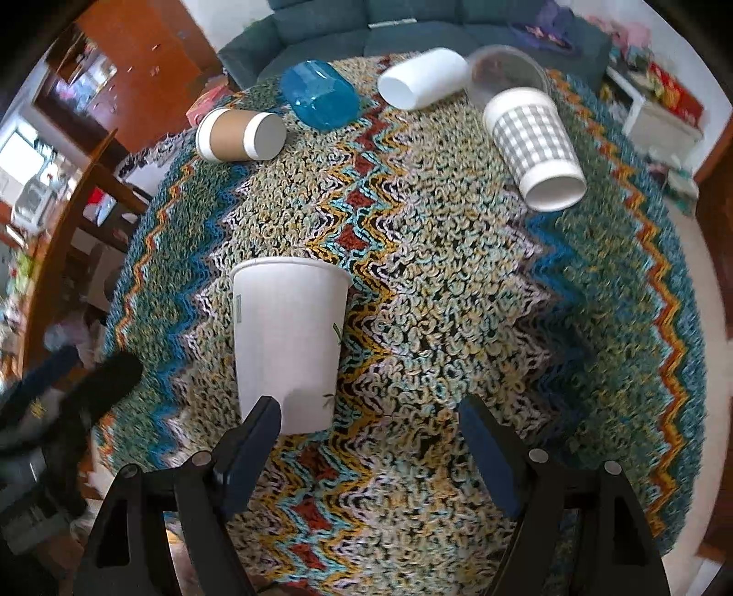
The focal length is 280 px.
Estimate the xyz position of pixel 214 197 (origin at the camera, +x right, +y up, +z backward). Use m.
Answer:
(-0.167, 0.135, -0.247)

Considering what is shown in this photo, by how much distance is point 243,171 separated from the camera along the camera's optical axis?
254 mm

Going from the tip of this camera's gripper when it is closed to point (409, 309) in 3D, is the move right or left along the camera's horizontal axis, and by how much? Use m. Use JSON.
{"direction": "right", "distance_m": 0.023}

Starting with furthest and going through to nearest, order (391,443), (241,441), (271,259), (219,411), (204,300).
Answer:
(204,300) → (219,411) → (391,443) → (271,259) → (241,441)

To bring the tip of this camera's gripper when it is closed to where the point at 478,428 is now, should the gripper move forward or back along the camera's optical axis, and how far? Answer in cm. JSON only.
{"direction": "back", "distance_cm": 3.7}

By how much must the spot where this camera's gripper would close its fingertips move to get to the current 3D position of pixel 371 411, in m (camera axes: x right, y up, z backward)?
(-0.001, -0.016, -0.035)

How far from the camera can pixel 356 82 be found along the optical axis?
270mm

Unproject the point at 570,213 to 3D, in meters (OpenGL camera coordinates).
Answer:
(0.158, 0.087, -0.171)

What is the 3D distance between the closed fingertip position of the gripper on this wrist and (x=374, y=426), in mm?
40

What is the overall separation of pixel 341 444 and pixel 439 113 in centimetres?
30.6

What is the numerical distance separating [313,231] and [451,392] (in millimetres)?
153

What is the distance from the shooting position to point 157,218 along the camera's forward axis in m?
0.275

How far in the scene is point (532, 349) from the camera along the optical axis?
15.4 cm

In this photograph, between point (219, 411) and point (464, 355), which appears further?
point (219, 411)

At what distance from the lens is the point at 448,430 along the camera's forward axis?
153 millimetres

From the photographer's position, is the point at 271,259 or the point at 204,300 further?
the point at 204,300

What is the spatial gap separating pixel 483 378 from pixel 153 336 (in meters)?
0.285

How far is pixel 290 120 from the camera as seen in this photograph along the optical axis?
0.266m

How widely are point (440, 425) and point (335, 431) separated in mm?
62

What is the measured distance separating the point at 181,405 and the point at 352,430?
15.0cm

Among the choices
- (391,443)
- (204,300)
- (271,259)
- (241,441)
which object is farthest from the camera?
(204,300)

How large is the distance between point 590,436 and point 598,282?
0.354ft

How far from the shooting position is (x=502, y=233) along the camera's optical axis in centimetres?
17.5

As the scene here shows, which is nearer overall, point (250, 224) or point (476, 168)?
point (476, 168)

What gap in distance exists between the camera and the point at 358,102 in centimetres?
21.5

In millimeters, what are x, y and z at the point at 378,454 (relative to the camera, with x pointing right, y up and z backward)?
(4, -77, -155)

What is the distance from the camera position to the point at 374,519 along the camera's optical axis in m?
0.143
